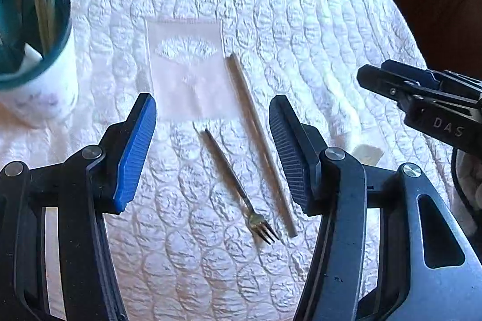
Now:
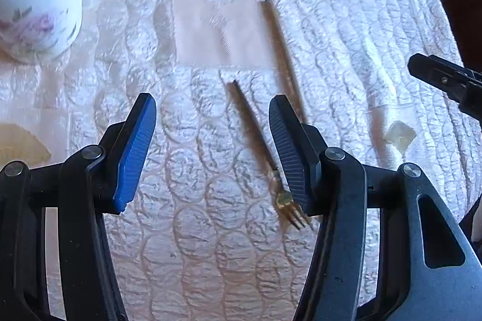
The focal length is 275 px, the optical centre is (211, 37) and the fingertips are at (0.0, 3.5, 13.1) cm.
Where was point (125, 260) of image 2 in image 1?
[130, 274]
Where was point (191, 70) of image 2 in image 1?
[170, 124]
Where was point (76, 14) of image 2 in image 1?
[74, 86]
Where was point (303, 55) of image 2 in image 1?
[266, 100]
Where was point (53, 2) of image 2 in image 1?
[56, 84]
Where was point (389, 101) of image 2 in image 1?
[351, 128]
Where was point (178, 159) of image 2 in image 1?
[165, 194]
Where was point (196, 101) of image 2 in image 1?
[176, 149]
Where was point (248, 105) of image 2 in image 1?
[218, 148]
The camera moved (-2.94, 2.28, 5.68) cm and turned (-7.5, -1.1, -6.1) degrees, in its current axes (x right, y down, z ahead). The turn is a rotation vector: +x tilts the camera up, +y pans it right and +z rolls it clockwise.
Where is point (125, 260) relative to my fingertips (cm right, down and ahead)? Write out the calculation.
Same point in image 1: (130, 274)
Lens distortion: too large to triangulate
Depth by eye ~ 13.9 cm
Right of the camera ~ -6.1 cm
Down from the camera ~ 15.8 cm
From the fingertips = (right, down, depth) - fingertips = (-6.1, 15.8, 13.9) - (0.0, 3.5, 13.1) = (-6.1, 12.3, 0.8) cm
Is that point where the fingertips would close? no
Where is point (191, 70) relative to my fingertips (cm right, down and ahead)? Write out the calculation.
Same point in image 1: (170, 124)
Lens distortion: too large to triangulate
Depth by eye ~ 24.1 cm
Right of the camera = (x - centre x) * depth / focal length = (191 - 211) * 24.1 / 275 = -1.8 cm
Down from the camera = (y - centre y) * depth / focal length = (70 - 37) * 24.1 / 275 = 2.9 cm
From the fingertips = (right, down, depth) - fingertips = (-1.8, 2.9, 24.1) - (0.0, 3.5, 13.1) = (-1.8, -0.6, 11.0) cm
Is that point where the fingertips would close? no
